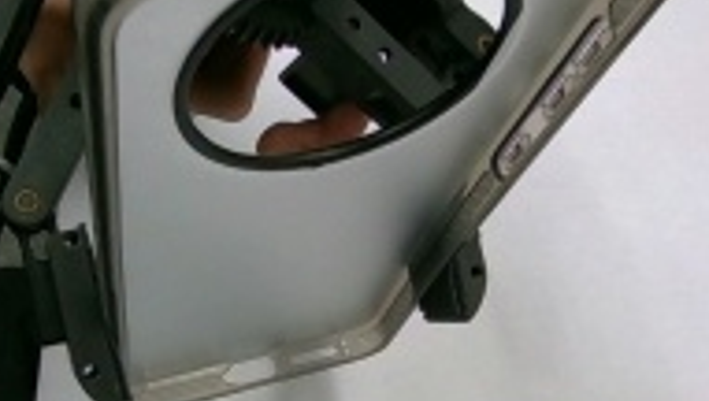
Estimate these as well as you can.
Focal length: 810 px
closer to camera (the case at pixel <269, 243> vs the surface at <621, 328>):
case at pixel <269, 243>
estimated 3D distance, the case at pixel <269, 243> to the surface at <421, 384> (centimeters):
13.5
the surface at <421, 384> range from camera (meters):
0.280
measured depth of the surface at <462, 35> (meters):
0.191
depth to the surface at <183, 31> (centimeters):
9.8
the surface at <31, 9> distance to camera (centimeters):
16.4
